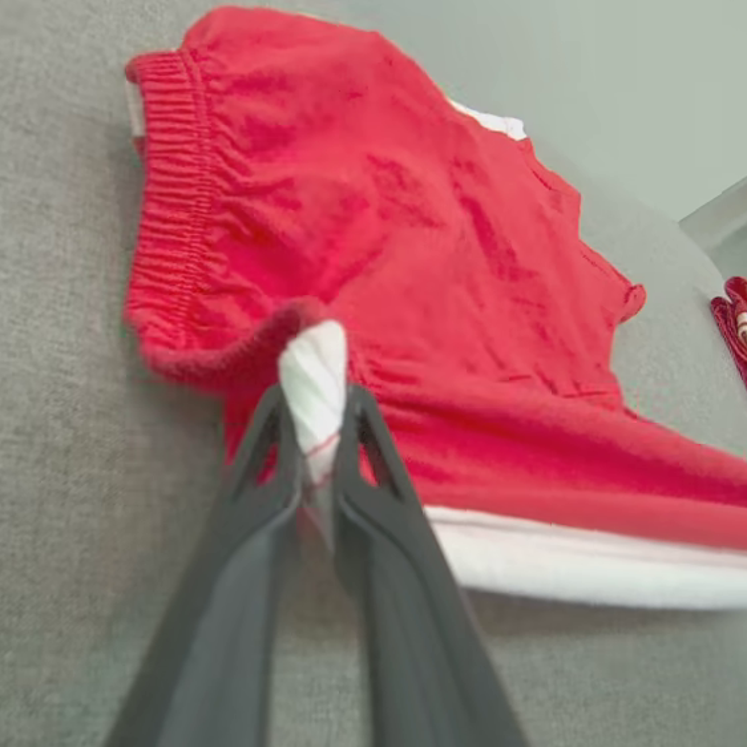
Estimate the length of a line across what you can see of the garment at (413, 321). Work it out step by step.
Physical size ≈ 23.0 cm
Edge pixels: (126, 71), (739, 605)
Apparent size = √((739 - 126)² + (605 - 71)²) = 813 px
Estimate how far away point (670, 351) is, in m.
0.403
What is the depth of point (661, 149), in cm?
99.6
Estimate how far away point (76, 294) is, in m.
0.169
